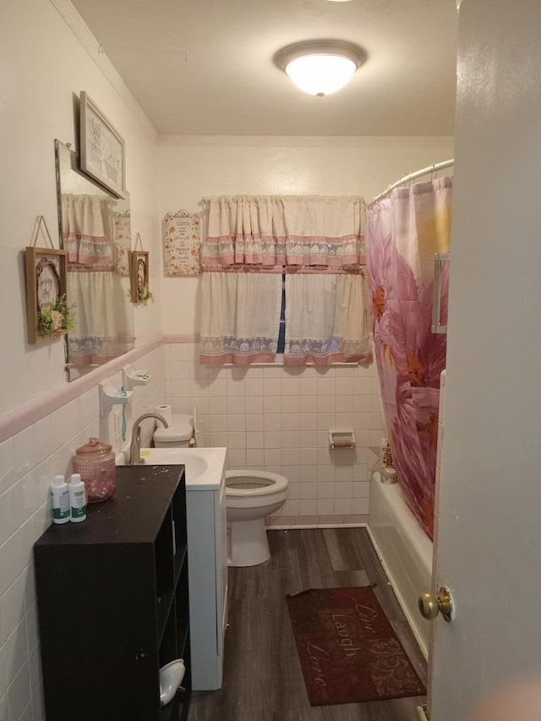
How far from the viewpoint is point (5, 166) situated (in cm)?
129

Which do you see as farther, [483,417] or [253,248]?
[253,248]

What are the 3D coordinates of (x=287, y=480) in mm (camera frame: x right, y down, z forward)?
(107, 741, 3301)

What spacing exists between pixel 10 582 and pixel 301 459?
7.94 ft

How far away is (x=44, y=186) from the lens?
1528 millimetres

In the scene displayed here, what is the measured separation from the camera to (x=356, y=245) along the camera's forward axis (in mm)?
3273

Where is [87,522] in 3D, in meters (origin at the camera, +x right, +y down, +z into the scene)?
(-0.52, 0.46, 1.50)

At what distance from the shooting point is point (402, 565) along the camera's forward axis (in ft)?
8.72

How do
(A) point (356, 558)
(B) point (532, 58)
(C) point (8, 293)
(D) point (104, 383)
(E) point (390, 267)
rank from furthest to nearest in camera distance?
(A) point (356, 558)
(E) point (390, 267)
(D) point (104, 383)
(C) point (8, 293)
(B) point (532, 58)

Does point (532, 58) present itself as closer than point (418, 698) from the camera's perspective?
Yes

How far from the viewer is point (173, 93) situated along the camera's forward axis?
8.29ft

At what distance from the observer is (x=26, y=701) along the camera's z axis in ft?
4.35

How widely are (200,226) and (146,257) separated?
602mm

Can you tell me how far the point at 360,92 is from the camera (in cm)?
253

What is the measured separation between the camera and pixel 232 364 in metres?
3.41

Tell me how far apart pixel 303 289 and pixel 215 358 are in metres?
0.70

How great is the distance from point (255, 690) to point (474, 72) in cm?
225

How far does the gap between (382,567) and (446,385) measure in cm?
229

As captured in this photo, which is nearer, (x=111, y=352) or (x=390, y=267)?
(x=111, y=352)

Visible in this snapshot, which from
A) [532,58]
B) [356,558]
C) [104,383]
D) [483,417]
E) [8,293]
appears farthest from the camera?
[356,558]

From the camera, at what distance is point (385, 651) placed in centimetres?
236

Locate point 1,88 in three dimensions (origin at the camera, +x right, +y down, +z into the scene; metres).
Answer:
(-0.64, -0.64, 1.27)

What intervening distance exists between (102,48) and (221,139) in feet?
4.15
